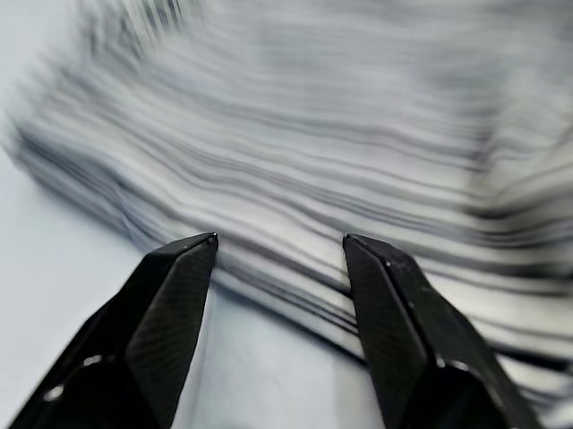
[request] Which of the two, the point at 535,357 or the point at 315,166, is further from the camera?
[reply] point at 315,166
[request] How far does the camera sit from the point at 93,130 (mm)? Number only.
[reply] 134
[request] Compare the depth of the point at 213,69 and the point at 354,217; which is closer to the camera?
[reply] point at 354,217
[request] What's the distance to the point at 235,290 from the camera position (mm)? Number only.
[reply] 99
